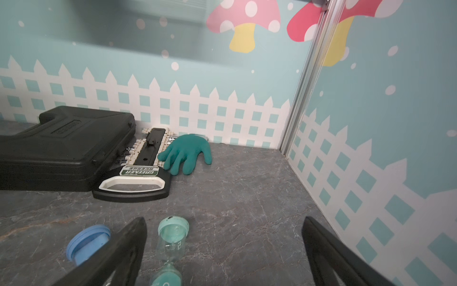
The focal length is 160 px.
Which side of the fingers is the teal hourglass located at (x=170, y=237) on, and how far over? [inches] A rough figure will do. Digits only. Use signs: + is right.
-3
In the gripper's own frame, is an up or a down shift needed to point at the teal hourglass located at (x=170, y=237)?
down
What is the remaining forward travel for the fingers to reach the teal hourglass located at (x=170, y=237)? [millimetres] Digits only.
78
